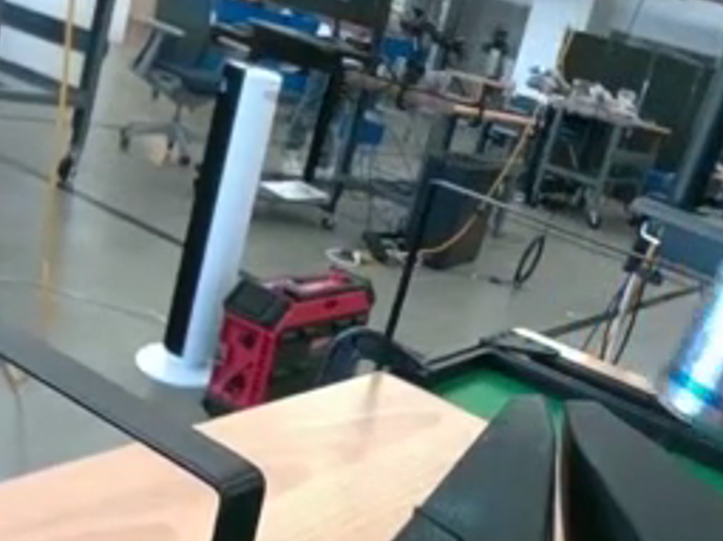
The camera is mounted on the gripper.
The depth of pixel 704,52 is 4.6 m.
The estimated depth of pixel 647,58 from the camera is 4.7 m.
Of the pair pixel 698,9 and pixel 656,457, the one farther out is pixel 698,9.
The picture puts pixel 707,43 at a depth of 4.6 m.
From the viewpoint of this photo, pixel 222,196 is 2.5 m away.
The distance from the camera to pixel 233,154 is 2.5 m.
